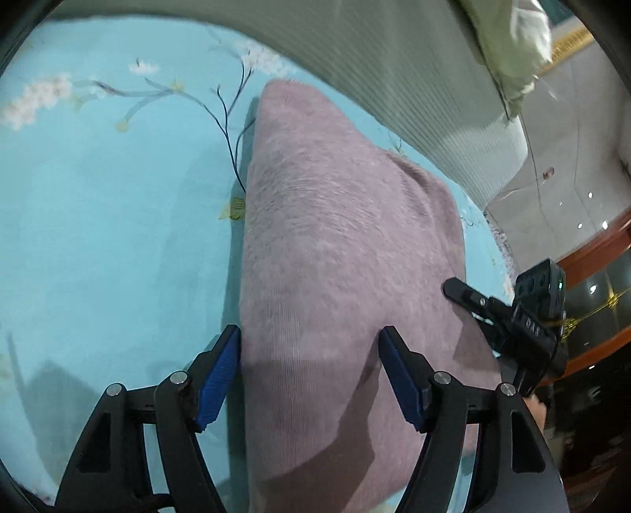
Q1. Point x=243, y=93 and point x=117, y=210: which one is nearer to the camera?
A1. point x=117, y=210

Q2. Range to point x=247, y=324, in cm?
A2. 10.5 centimeters

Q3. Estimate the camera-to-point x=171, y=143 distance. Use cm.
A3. 11.5 centimeters

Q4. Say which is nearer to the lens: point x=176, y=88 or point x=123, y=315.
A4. point x=123, y=315

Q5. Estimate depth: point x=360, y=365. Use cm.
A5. 10.3 centimeters

